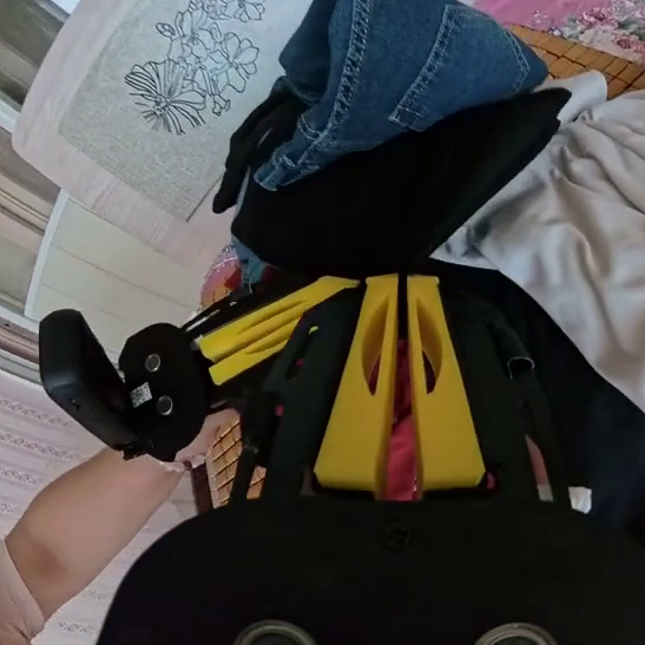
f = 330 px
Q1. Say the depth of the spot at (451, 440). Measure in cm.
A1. 6.4

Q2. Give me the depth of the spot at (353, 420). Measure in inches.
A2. 2.9

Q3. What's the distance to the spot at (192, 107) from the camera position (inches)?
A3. 21.6

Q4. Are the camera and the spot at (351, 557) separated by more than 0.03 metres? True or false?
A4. True.

